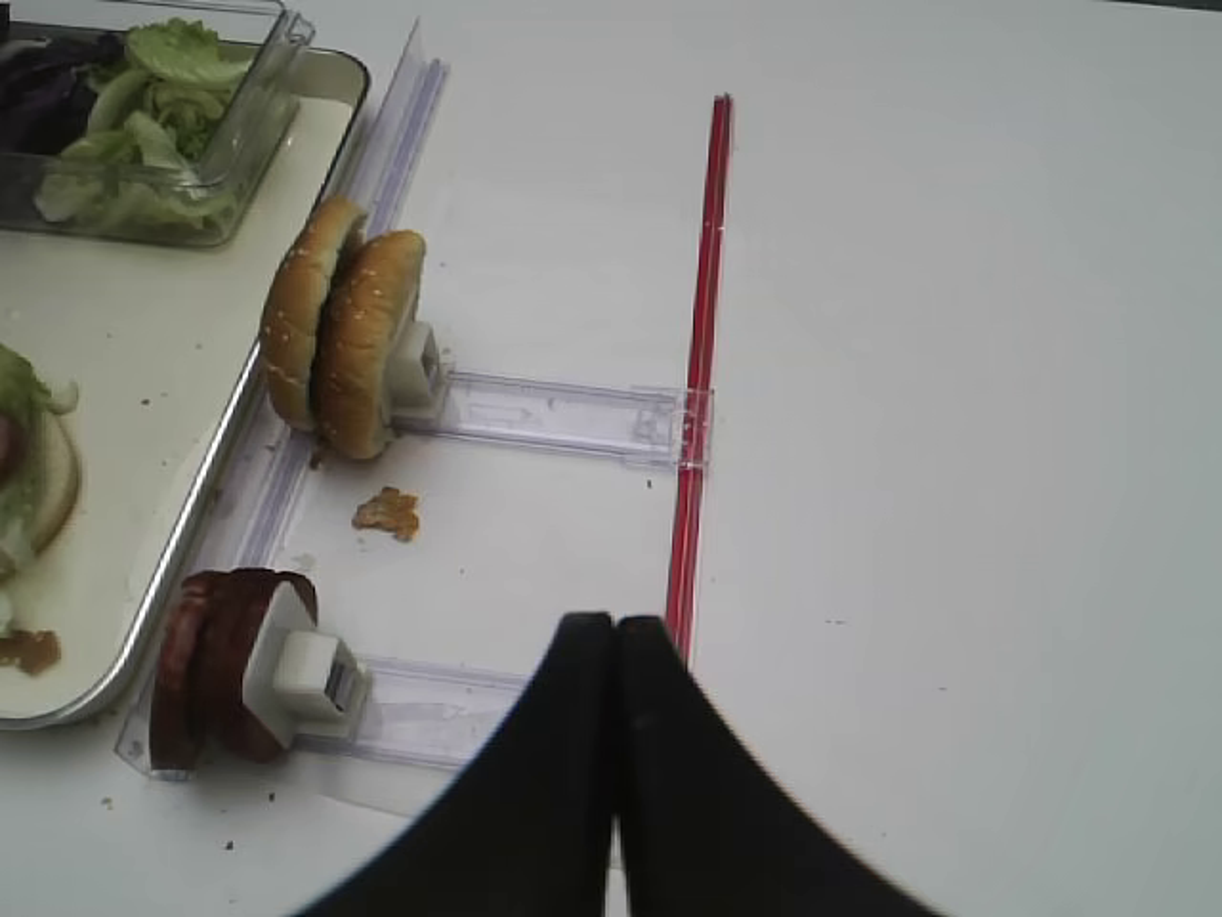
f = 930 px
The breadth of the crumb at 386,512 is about 2cm.
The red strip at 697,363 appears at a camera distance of 34cm.
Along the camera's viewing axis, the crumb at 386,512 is 30cm out.
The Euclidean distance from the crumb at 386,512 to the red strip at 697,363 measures 12cm.
